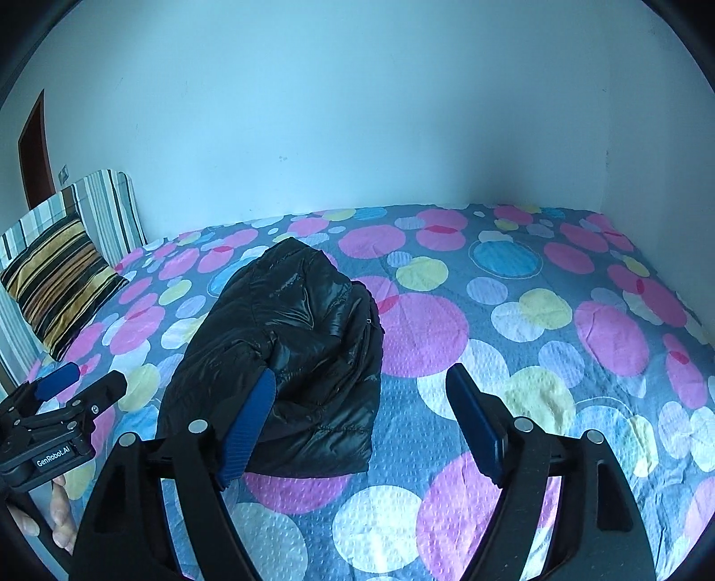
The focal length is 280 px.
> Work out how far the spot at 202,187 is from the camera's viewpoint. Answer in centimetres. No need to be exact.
That's 83 centimetres.
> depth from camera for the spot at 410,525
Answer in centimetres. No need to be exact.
I'd estimate 18 centimetres.
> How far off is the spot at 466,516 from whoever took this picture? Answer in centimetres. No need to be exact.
The spot at 466,516 sits about 18 centimetres away.
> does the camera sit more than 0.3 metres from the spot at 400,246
yes
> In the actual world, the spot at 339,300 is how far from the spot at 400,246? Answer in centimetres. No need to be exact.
roughly 35 centimetres
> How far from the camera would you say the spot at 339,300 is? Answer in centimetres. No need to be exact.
I'd say 29 centimetres.
